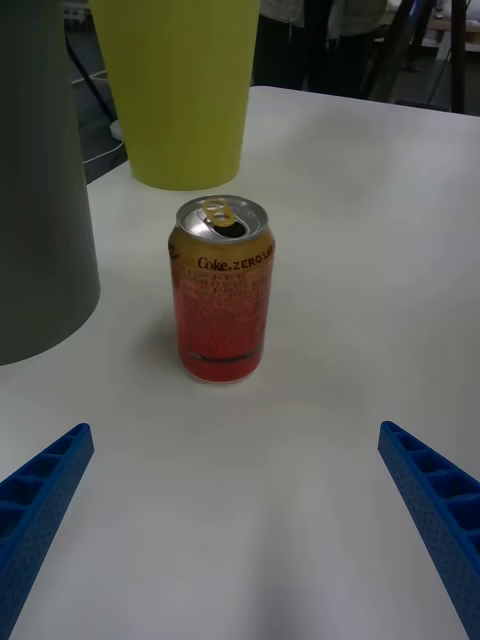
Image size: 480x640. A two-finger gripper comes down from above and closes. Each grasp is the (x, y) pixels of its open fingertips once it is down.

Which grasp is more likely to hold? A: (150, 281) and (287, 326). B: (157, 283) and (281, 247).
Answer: B

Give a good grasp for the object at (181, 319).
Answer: [[152, 260], [289, 263]]

